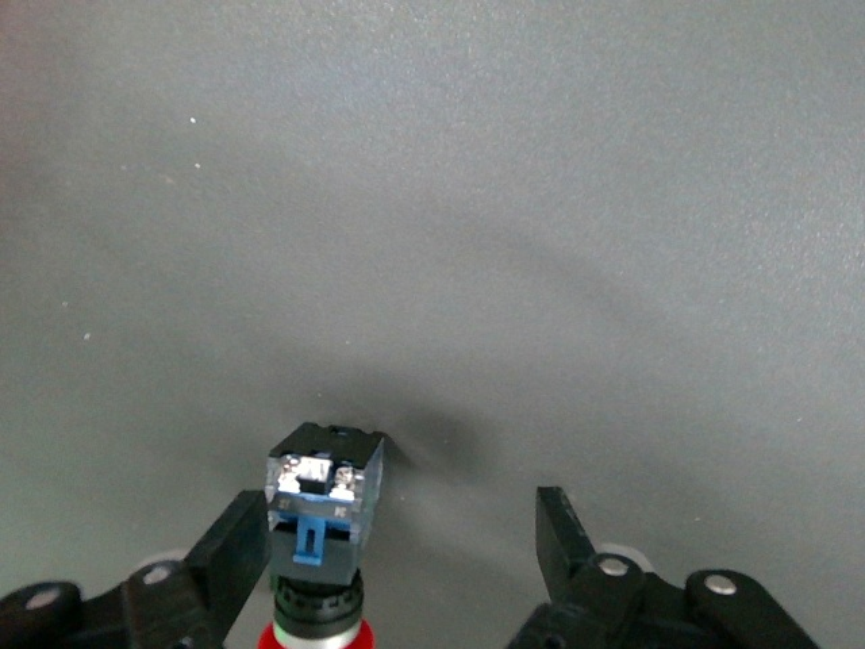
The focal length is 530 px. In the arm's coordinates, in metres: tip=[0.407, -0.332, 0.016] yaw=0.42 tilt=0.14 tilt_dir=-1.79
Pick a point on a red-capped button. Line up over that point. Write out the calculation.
Red-capped button: pixel (319, 521)
Spot straight below the gripper: (414, 487)
Error right in the picture ≈ -0.023 m
Error up in the picture ≈ 0.008 m (measured parallel to the ground, though from here the point appears below the landing spot)
Picture right, in the arm's axes = (cos(yaw), sin(yaw)) = (cos(0.42), sin(0.42)) = (0.913, 0.408)
Picture up, in the arm's axes = (-sin(yaw), cos(yaw)) = (-0.408, 0.913)
Move = error right * picture right + error up * picture up = -0.023 * (0.913, 0.408) + 0.008 * (-0.408, 0.913) = (-0.024, -0.002) m
Target = tip + move = (0.407, -0.332) + (-0.024, -0.002) = (0.383, -0.334) m
Distance to move = sqrt((-0.024)^2 + (-0.002)^2) = 0.024 m
Lined up to begin with (within 0.02 m)? 0.024 >= 0.02, so no
